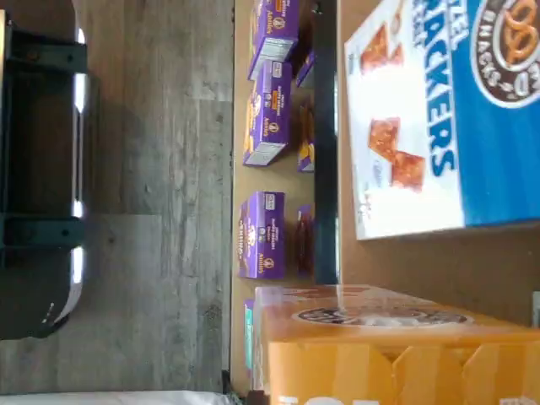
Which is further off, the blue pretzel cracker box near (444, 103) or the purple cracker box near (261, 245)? The purple cracker box, it's more distant.
